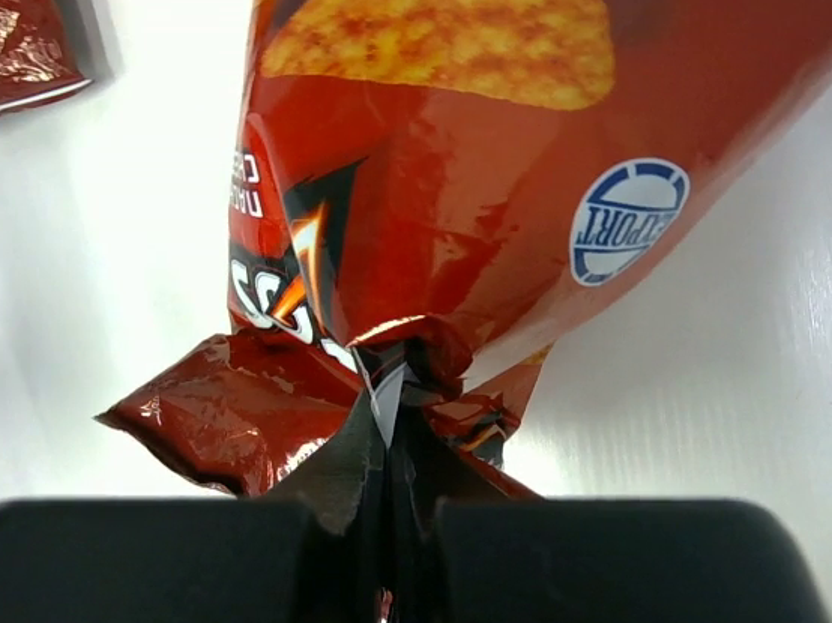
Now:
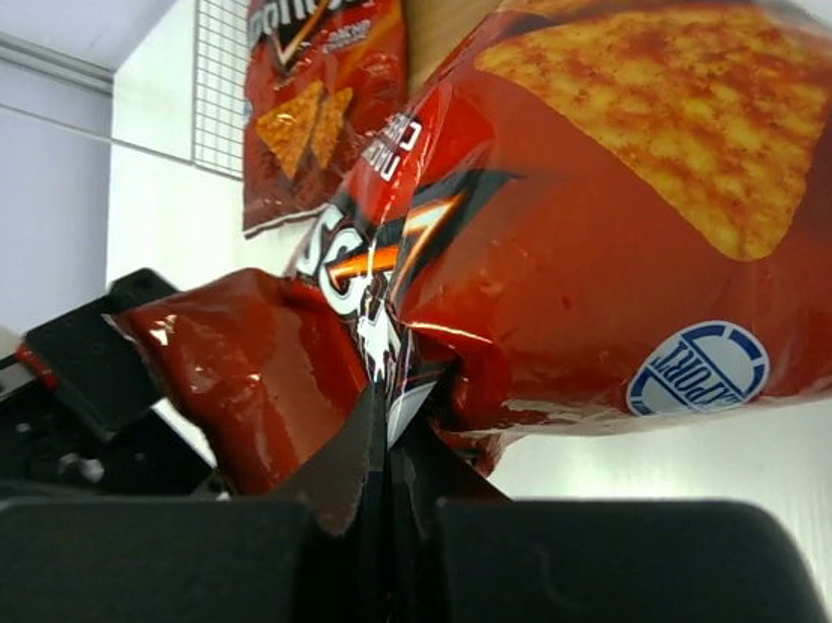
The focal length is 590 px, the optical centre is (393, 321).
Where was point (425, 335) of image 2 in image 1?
moved
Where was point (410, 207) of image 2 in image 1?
moved
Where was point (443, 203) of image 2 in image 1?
moved
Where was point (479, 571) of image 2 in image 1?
on the gripper
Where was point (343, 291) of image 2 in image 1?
moved
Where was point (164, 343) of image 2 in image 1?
moved
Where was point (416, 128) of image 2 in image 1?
moved
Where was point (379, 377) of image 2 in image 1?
moved
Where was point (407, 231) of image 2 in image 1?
moved
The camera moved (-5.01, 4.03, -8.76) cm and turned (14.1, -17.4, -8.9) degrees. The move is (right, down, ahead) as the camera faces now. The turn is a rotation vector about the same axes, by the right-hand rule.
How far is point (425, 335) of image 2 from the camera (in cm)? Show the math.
In image 1: it moved, so can't triangulate
Depth by eye ≈ 10.5 cm
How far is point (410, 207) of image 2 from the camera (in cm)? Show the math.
In image 1: it moved, so can't triangulate
Depth by eye ≈ 11.8 cm
